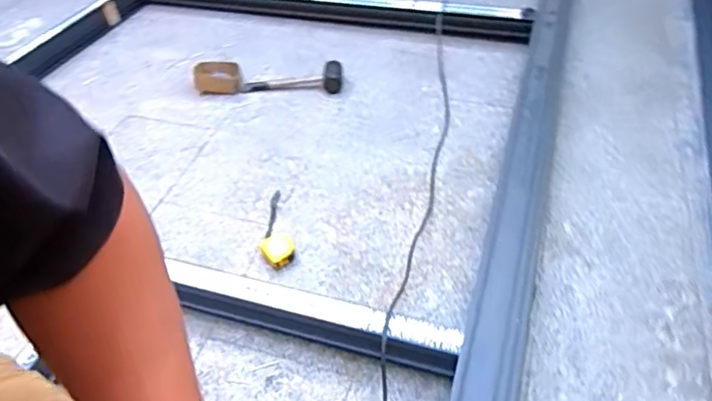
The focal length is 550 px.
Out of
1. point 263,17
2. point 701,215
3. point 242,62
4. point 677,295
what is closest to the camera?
point 677,295

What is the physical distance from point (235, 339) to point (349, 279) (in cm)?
26.1

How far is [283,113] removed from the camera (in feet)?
5.14

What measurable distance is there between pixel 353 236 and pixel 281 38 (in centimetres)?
97.5

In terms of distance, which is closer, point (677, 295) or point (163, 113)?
point (677, 295)

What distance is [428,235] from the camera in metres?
1.23

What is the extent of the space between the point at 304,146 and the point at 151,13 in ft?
3.27

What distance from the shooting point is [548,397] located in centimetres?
96.6

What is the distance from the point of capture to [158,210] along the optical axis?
1.33m

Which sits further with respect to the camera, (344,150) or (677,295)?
(344,150)

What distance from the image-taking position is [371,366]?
100.5 centimetres

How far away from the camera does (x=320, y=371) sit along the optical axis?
101.1 centimetres

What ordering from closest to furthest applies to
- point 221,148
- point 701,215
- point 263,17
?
1. point 701,215
2. point 221,148
3. point 263,17

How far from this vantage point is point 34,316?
29.9 cm

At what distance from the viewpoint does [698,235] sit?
1.21 meters

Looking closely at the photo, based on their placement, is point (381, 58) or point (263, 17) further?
point (263, 17)

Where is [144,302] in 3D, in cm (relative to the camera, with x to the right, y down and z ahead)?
(-12.4, 6.0, 32.3)

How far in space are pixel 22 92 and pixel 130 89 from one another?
60.76 inches

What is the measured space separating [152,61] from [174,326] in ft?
5.51

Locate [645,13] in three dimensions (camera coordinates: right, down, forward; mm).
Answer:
(1002, -647, 1914)

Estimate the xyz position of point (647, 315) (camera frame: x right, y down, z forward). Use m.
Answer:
(0.568, 0.225, 1.077)

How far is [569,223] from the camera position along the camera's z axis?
1.25m

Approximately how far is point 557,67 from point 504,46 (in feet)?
0.70
